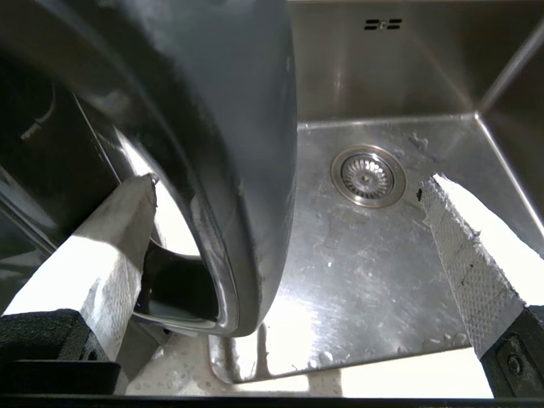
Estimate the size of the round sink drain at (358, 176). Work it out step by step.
Actual span ~ 11.8 cm
Opposite edges: (331, 176), (404, 176)
Span in pixels = 404 - 331 = 73 px
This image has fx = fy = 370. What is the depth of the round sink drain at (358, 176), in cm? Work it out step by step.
Depth = focal length * actual span / span in pixels = 370 * 11.8 / 73 = 59.8 cm
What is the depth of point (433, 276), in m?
0.501
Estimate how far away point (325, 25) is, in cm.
47.0
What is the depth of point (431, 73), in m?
0.559
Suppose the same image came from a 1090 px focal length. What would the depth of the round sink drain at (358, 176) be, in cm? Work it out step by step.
Depth = focal length * actual span / span in pixels = 1090 * 11.8 / 73 = 176.2 cm
